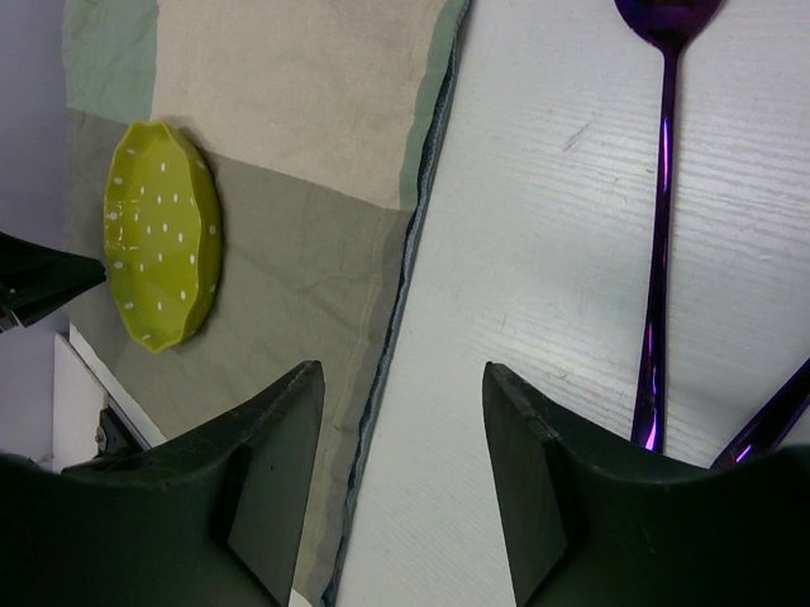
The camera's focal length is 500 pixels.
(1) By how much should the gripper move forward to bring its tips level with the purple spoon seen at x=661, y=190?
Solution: ~2.5 in
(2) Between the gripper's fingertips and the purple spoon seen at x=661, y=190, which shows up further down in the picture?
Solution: The gripper's fingertips
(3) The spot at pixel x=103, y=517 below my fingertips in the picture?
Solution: Yes
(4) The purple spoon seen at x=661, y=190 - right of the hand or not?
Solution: Yes
